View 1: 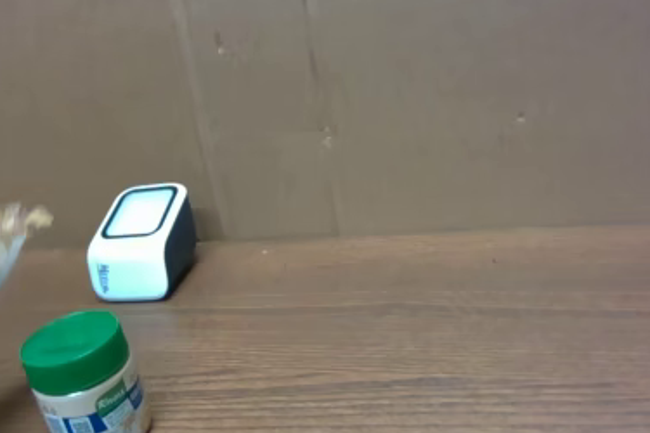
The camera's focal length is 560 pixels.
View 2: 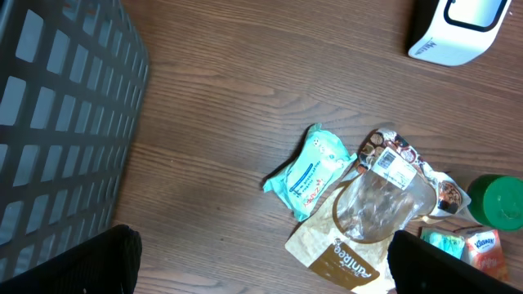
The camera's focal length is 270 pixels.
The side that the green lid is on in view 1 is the left.
